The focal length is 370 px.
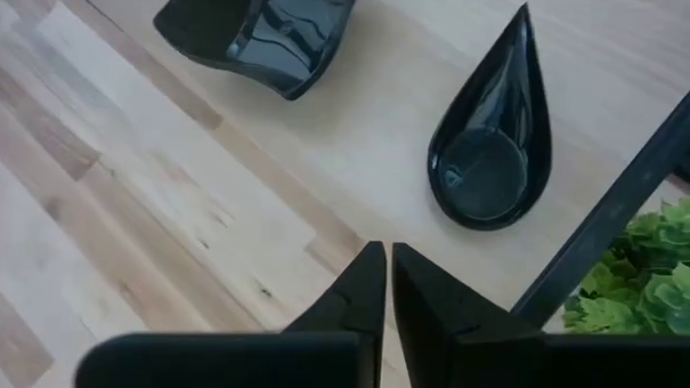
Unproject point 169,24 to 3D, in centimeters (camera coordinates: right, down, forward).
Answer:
(-8.6, -8.3, 18.3)

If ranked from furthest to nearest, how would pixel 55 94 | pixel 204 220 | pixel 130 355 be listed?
pixel 55 94 > pixel 204 220 > pixel 130 355

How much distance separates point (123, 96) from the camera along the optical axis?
0.40m

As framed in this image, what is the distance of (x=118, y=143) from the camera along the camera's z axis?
39.3cm

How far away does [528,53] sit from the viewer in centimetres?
15.5

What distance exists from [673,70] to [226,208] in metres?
0.34

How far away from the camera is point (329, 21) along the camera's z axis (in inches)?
7.51

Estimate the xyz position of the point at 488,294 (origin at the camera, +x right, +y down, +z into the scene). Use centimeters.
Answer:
(6.6, 4.6, 16.9)

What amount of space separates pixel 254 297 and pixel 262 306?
0.44 inches

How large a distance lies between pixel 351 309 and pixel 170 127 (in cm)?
37.5

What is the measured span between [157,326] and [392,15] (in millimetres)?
339

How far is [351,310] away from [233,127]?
1.102 ft

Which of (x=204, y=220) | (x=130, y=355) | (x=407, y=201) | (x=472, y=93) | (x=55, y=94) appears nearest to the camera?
(x=130, y=355)

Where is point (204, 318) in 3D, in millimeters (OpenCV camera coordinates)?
(-130, 116, 347)

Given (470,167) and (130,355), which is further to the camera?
(470,167)

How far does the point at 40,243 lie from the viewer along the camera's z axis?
1.285 ft

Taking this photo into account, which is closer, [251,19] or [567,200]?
[567,200]

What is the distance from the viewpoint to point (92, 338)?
0.36 meters

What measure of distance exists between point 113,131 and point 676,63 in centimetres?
45.9

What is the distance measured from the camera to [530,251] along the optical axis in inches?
6.57

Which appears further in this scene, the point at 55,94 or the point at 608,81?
the point at 55,94

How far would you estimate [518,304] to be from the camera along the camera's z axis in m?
0.17

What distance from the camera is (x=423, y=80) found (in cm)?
18.8
